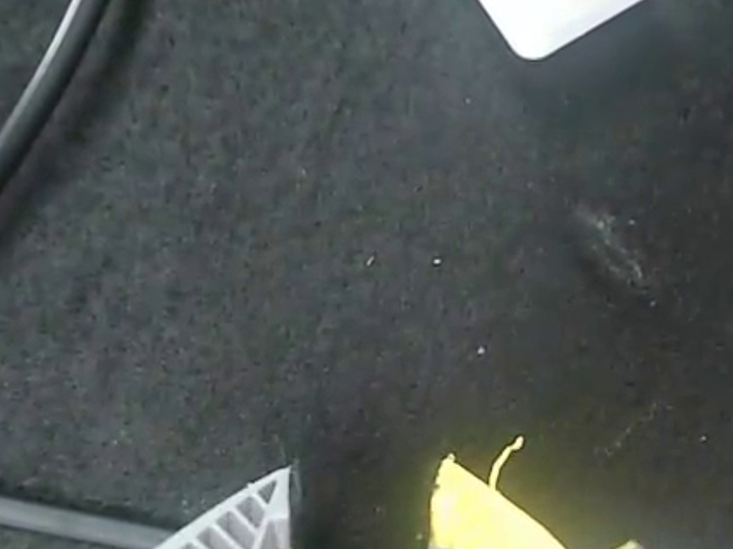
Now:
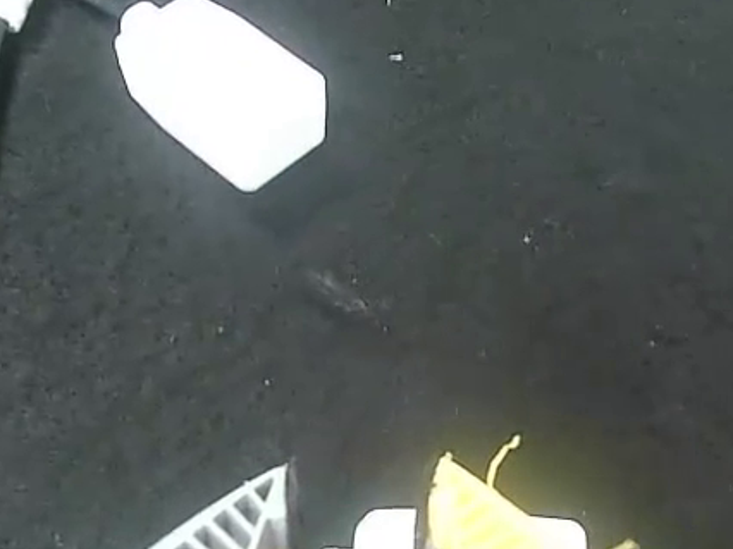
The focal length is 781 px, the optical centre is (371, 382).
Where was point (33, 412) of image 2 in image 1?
[176, 333]
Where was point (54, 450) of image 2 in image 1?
[196, 391]
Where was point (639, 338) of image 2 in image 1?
out of view
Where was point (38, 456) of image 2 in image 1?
[176, 396]
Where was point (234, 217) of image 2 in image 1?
[494, 88]
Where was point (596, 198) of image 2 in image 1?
out of view
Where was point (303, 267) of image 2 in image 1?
[567, 188]
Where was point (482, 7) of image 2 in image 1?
out of view
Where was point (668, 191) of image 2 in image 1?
out of view
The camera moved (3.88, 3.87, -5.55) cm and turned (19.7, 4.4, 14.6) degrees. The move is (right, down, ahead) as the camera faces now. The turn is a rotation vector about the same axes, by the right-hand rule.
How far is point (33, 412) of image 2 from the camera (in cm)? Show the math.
In image 1: (176, 333)
Lens distortion: small
Corrected for the turn = (176, 333) rotated by (-19.7, -4.4, -14.6) degrees = (129, 671)
Disparity in y = 671 - 412 = 259 px
Pixels from centre = 671 - 382 = 289 px
Depth = (focal length * move down - pixels from centre * move ahead) / disparity = (781 * 3.87 - 289 * (-5.55)) / 259 = (3022.47 - (-1603.95)) / 259 = 4626.42 / 259 = 17.9 cm
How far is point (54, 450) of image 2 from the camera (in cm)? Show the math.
In image 1: (196, 391)
Lens distortion: small
Corrected for the turn = (196, 391) rotated by (-19.7, -4.4, -14.6) degrees = (161, 731)
Disparity in y = 731 - 450 = 281 px
Pixels from centre = 731 - 382 = 349 px
Depth = (focal length * move down - pixels from centre * move ahead) / disparity = (781 * 3.87 - 349 * (-5.55)) / 281 = (3022.47 - (-1936.95)) / 281 = 4959.42 / 281 = 17.6 cm
